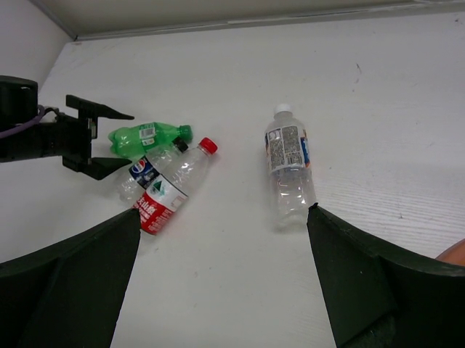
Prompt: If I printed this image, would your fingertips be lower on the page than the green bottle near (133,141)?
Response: Yes.

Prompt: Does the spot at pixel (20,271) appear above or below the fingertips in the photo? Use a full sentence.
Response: In the photo, the spot at pixel (20,271) is below the fingertips.

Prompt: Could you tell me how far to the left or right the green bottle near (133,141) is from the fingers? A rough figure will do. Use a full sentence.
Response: Compared with the fingertips, the green bottle near (133,141) sits off to the side by 0.18 meters to the left.

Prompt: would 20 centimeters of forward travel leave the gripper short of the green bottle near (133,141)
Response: Yes

